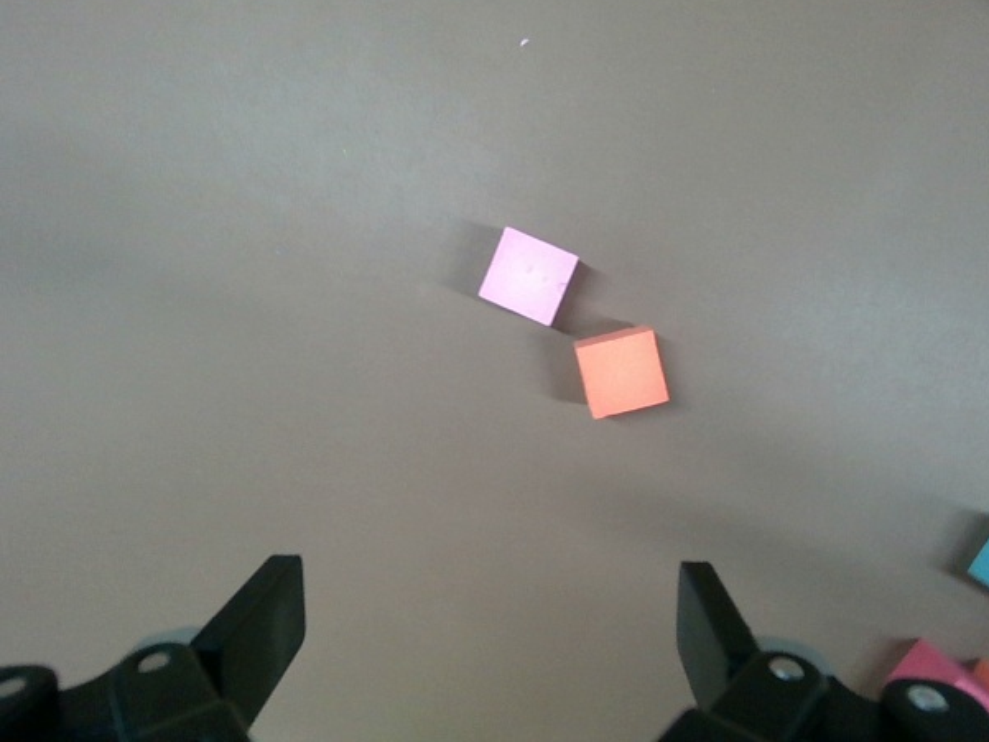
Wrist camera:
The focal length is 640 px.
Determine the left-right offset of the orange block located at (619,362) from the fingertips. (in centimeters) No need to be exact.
right: 8
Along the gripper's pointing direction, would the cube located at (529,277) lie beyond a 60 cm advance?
no
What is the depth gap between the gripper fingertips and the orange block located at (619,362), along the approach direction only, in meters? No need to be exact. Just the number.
0.35
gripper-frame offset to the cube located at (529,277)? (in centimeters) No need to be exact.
right: 1, then up: 9, then forward: 35
